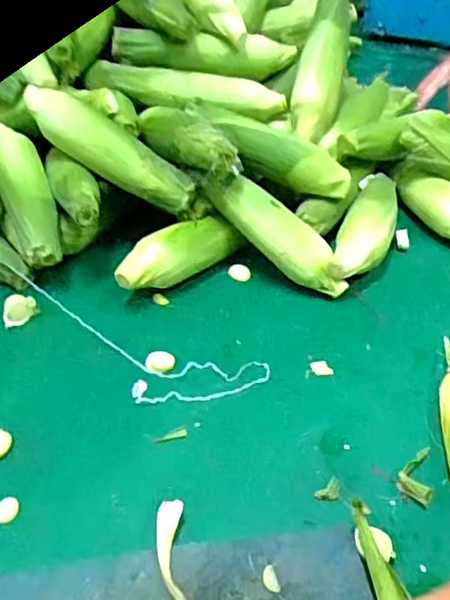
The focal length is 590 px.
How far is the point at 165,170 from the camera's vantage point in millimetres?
670

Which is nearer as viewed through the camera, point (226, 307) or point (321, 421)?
point (321, 421)

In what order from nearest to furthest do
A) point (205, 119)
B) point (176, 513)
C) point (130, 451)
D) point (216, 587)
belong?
point (216, 587) → point (176, 513) → point (130, 451) → point (205, 119)

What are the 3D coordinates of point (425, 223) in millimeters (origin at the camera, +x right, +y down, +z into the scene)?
(259, -98, 758)

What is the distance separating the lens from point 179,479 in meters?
0.478

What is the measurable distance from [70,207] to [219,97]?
24.9cm

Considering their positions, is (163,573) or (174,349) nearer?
(163,573)

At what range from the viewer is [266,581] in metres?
0.400

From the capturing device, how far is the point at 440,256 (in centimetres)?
71.7

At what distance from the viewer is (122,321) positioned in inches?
25.05

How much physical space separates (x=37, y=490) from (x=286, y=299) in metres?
0.330

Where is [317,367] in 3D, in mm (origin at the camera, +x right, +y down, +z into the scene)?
(92, 68, 578)

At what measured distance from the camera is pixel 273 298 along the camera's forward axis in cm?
66.5

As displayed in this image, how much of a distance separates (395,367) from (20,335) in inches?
15.38

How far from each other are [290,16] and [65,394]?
641mm

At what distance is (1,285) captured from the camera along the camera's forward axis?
70.0 centimetres

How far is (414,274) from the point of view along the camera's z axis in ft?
2.300

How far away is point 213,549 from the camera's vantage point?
0.421 metres

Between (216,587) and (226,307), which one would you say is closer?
(216,587)

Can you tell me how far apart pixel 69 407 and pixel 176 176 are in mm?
283

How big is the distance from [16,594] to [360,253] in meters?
0.461

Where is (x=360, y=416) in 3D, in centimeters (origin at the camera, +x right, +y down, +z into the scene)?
(12.6, 10.8, 53.5)

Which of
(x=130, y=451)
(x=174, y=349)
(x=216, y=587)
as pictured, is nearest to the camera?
(x=216, y=587)
